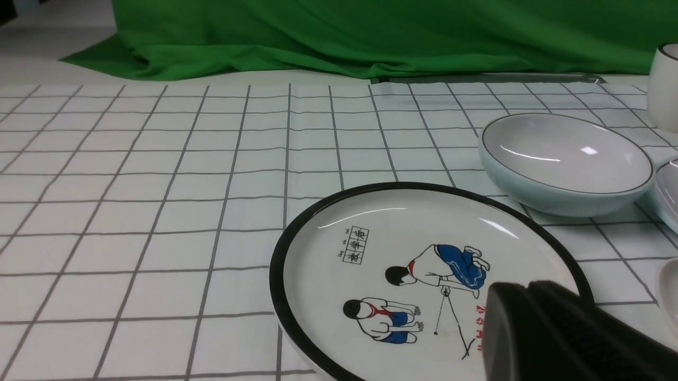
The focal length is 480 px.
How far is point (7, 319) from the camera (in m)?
0.28
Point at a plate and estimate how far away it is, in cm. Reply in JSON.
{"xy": [392, 254], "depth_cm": 32.2}
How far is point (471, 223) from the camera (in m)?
0.35
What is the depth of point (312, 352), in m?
0.24
